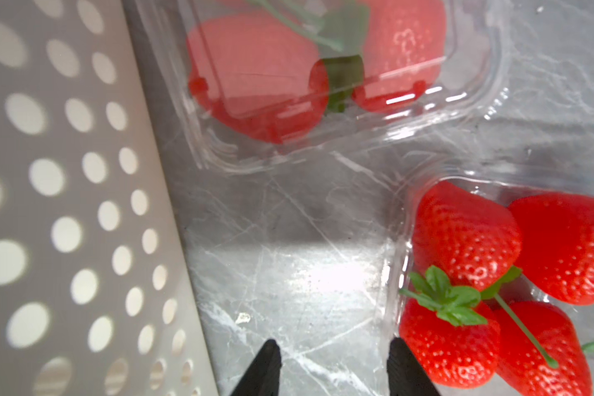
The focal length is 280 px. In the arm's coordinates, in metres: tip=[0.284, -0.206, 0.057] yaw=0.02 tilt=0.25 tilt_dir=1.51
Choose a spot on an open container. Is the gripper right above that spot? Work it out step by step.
Open container: at (396, 227)
Going straight down, the gripper lands at: (335, 287)
Offset right in the image ≈ 0.030 m
Offset up in the image ≈ 0.028 m
Image right, in the arm's axes = (cos(yaw), sin(yaw)) = (cos(0.02), sin(0.02)) = (1.000, 0.020)
Image up, in the arm's axes = (-sin(yaw), cos(yaw)) = (-0.020, 1.000)
Move = offset right × image right + offset up × image up = 0.030 × (1.000, 0.020) + 0.028 × (-0.020, 1.000) = (0.029, 0.029) m
Goal = tip + move = (0.284, -0.206) + (0.029, 0.029) = (0.313, -0.177) m
Distance to move = √(0.029² + 0.029²) = 0.041 m
Lined up (within 0.02 m)? 0.041 ≥ 0.02, so no
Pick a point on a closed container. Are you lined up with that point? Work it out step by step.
Closed container: at (248, 154)
Going straight down, the gripper lands at: (335, 287)
Offset right in the image ≈ -0.037 m
Offset up in the image ≈ 0.061 m
Image right, in the arm's axes = (cos(yaw), sin(yaw)) = (cos(0.02), sin(0.02)) = (1.000, 0.020)
Image up, in the arm's axes = (-sin(yaw), cos(yaw)) = (-0.020, 1.000)
Move = offset right × image right + offset up × image up = -0.037 × (1.000, 0.020) + 0.061 × (-0.020, 1.000) = (-0.038, 0.060) m
Goal = tip + move = (0.284, -0.206) + (-0.038, 0.060) = (0.246, -0.146) m
Distance to move = √((-0.038)² + 0.060²) = 0.071 m
Lined up (within 0.02 m)? 0.071 ≥ 0.02, so no
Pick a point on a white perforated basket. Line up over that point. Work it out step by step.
White perforated basket: at (54, 211)
Going straight down, the gripper lands at: (335, 287)
Offset right in the image ≈ -0.074 m
Offset up in the image ≈ 0.051 m
Image right, in the arm's axes = (cos(yaw), sin(yaw)) = (cos(0.02), sin(0.02)) = (1.000, 0.020)
Image up, in the arm's axes = (-sin(yaw), cos(yaw)) = (-0.020, 1.000)
Move = offset right × image right + offset up × image up = -0.074 × (1.000, 0.020) + 0.051 × (-0.020, 1.000) = (-0.075, 0.050) m
Goal = tip + move = (0.284, -0.206) + (-0.075, 0.050) = (0.209, -0.156) m
Distance to move = √((-0.075)² + 0.050²) = 0.090 m
Lined up already (within 0.02 m)? 0.090 ≥ 0.02, so no
